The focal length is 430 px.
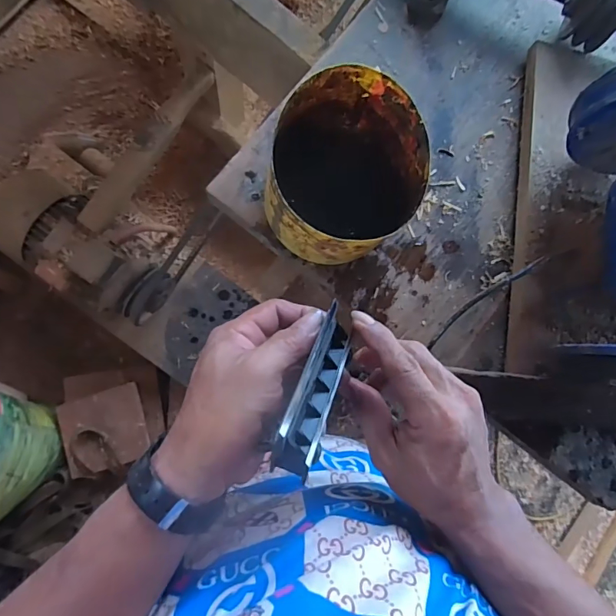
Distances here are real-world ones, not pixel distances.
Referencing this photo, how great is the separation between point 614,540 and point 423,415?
1.489m

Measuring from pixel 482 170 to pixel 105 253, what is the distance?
0.790m

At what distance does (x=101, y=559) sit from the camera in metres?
0.256

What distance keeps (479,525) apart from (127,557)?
0.224 meters

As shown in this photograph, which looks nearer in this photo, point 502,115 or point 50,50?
point 502,115

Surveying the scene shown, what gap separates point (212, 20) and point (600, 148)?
606mm

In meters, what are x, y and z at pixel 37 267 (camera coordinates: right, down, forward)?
(-0.622, -0.093, 0.995)

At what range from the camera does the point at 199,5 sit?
0.699 m

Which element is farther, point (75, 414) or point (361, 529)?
point (75, 414)

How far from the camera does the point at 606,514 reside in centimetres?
134.2

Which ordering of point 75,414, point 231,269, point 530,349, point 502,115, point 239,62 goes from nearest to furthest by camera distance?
point 530,349 → point 502,115 → point 239,62 → point 75,414 → point 231,269

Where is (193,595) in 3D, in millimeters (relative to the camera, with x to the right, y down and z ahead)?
(-76, 189, 285)

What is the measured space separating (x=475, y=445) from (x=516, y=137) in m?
0.484

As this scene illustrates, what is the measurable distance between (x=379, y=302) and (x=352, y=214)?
0.120 m

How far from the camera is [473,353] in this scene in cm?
57.0

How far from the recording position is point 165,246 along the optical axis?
1220 millimetres

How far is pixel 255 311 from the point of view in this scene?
0.304m

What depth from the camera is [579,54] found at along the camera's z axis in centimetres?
60.3

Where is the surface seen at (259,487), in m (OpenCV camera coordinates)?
(-0.042, 0.158, 0.382)

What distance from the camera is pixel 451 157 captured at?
0.588m

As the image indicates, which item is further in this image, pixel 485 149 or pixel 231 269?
pixel 231 269

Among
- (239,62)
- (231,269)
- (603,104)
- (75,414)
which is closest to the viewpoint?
(603,104)

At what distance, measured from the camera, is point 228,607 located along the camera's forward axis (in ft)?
0.855
